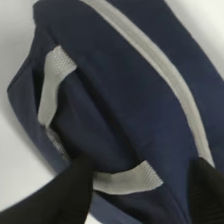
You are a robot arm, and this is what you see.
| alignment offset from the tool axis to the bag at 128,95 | 1 centimetre to the left, 2 centimetres up. |
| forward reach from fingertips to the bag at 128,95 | 7 centimetres. |
